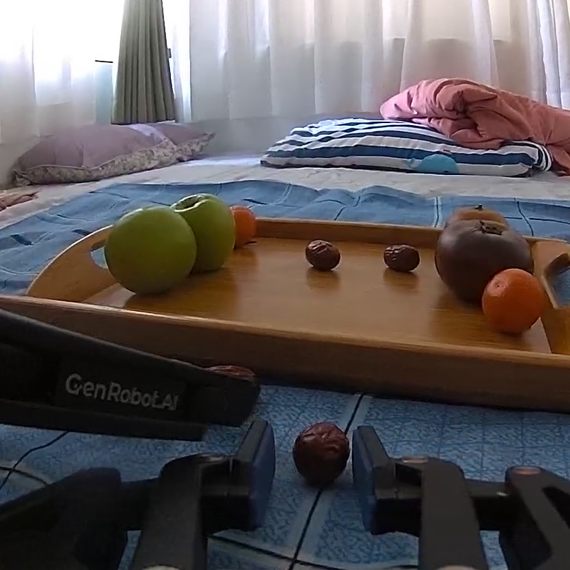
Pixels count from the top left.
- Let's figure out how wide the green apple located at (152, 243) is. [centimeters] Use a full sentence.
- The estimated width of the green apple located at (152, 243) is 6.0 centimeters.
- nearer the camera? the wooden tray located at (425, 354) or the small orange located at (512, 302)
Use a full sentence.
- Of the small orange located at (512, 302) and the wooden tray located at (425, 354), the one nearer the lens is the wooden tray.
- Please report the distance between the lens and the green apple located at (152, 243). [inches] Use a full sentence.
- The green apple located at (152, 243) lies at roughly 12.3 inches from the camera.
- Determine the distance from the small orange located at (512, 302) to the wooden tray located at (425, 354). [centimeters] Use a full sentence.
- The small orange located at (512, 302) and the wooden tray located at (425, 354) are 7.6 centimeters apart.
